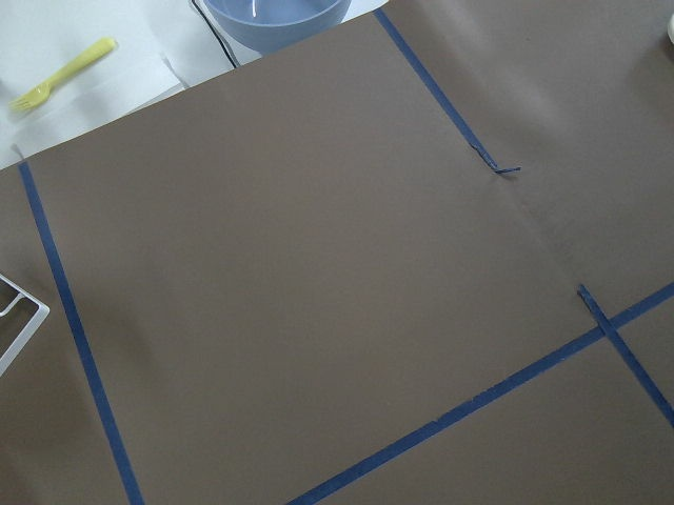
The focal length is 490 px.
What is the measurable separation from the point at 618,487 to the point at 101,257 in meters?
0.467

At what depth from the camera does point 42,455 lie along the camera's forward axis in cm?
38.7

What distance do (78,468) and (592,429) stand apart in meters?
0.405

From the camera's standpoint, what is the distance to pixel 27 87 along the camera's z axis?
625mm

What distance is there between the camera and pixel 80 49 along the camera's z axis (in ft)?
2.118

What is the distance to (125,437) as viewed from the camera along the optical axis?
39.1 centimetres

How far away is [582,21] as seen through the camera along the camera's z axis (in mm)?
521

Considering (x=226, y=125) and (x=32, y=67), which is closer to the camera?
(x=226, y=125)

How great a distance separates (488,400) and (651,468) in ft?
0.426

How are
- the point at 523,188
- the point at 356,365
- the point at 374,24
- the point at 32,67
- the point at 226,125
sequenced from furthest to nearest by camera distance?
the point at 32,67 > the point at 374,24 > the point at 226,125 > the point at 523,188 > the point at 356,365

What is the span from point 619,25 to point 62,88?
0.662m

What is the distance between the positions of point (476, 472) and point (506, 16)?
0.457 m

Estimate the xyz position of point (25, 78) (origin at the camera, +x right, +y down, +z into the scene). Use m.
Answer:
(-0.403, -0.229, 0.630)

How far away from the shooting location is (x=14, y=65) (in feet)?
2.089

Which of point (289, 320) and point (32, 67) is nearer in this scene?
point (289, 320)

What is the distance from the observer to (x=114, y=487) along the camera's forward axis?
37.8 centimetres

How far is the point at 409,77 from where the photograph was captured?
0.502 meters

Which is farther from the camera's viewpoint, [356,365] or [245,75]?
[245,75]

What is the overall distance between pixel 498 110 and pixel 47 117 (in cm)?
53.6

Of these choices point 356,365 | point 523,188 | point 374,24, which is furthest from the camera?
point 374,24

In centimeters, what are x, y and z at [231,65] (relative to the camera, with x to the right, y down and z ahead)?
(-13.7, -24.5, 63.1)

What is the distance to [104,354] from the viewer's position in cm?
41.4

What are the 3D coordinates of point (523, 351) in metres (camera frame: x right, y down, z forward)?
(0.154, 0.080, 0.406)
